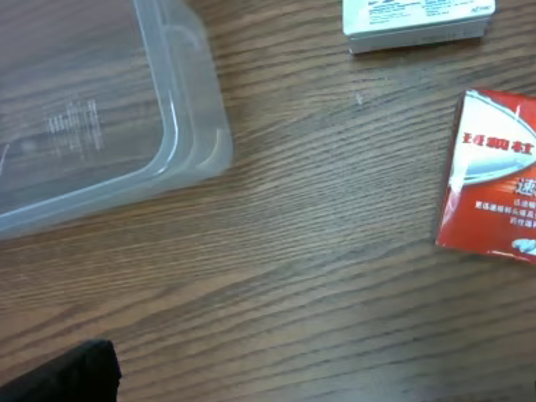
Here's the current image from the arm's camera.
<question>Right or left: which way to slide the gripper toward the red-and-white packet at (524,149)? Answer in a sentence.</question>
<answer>Aligning the TCP with the red-and-white packet at (524,149) requires a shift to the right.</answer>
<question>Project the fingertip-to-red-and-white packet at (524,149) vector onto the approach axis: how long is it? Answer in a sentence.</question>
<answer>Looking down the gripper's axis, the fingertips are behind the red-and-white packet at (524,149) by 0.154m.</answer>
